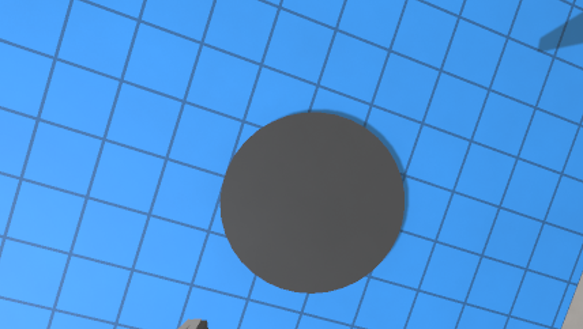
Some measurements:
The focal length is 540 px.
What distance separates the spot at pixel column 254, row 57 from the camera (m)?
0.300 m

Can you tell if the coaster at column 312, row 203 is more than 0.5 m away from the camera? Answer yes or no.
no

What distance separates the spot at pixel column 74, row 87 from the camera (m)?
0.299 m

